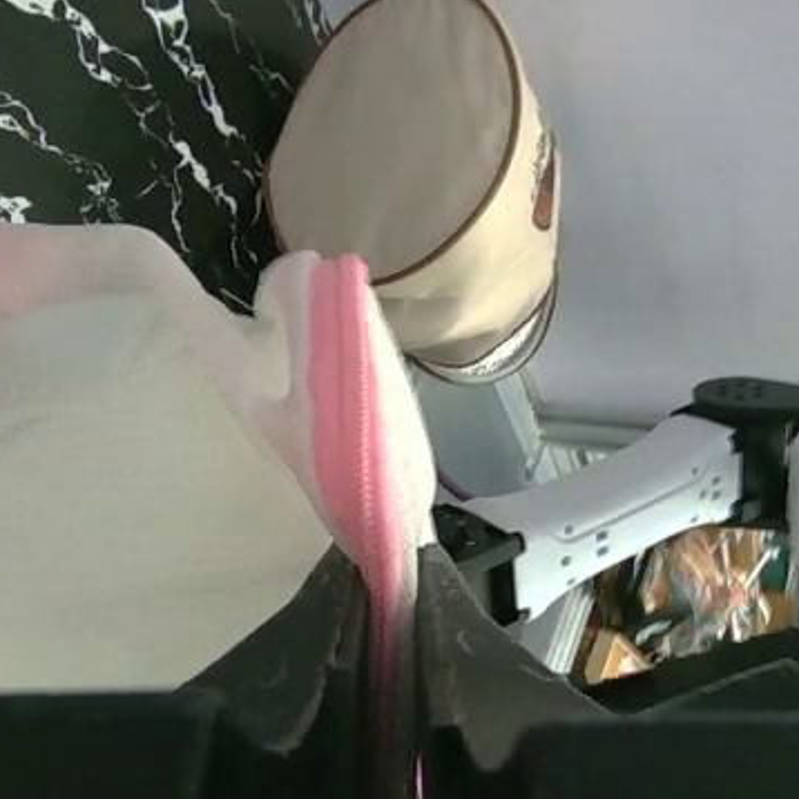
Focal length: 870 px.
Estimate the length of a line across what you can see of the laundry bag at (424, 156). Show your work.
Physical size ≈ 18.2 cm
Opposite edges: (315, 62), (554, 270)
Size in pixels = sqrt((554 - 315)^2 + (270 - 62)^2) = 317 px
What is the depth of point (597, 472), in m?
0.54
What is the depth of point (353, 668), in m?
0.09
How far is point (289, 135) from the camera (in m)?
0.49
